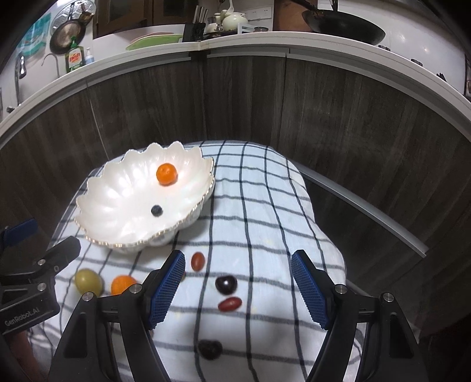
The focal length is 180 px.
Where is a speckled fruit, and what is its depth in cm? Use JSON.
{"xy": [198, 260], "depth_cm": 24.2}
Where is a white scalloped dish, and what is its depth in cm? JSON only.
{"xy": [115, 217], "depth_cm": 30.3}
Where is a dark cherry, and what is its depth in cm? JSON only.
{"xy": [226, 284], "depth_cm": 20.9}
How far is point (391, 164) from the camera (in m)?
0.302
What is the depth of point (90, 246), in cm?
25.6
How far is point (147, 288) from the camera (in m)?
0.074
